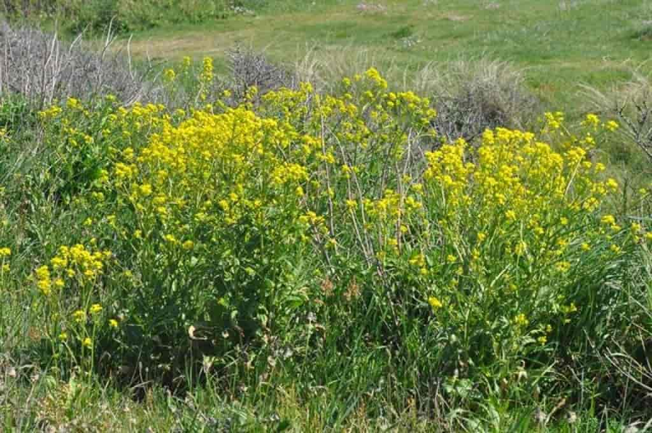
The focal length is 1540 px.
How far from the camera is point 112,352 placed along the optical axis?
249 inches

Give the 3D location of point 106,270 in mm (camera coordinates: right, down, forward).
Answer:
(-1065, 264, 7458)

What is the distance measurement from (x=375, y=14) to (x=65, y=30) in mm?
7800

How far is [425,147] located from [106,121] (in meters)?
3.86

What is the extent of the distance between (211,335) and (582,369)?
152 centimetres

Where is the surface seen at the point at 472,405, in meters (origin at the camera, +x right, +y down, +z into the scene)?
(0.56, 0.72, 5.89)

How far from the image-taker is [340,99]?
8906 mm

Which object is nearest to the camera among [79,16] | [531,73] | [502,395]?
[502,395]

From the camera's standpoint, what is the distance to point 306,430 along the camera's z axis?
5527mm

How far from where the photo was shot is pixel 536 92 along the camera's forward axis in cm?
2212

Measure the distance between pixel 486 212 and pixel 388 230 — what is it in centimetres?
46

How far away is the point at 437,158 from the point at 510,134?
1.18ft

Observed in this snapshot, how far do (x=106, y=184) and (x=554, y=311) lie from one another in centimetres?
360

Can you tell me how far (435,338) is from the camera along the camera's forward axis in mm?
6037

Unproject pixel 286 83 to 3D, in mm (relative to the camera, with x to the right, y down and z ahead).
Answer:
(-390, -1323, 15358)

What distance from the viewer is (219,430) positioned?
200 inches

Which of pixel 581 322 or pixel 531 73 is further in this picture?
pixel 531 73

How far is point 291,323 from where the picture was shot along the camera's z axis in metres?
6.35

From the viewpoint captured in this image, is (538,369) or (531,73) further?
(531,73)

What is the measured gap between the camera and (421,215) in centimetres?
682

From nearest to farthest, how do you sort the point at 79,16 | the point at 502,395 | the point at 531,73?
the point at 502,395 → the point at 531,73 → the point at 79,16

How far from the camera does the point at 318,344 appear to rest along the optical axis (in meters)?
6.24

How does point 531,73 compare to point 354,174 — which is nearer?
point 354,174
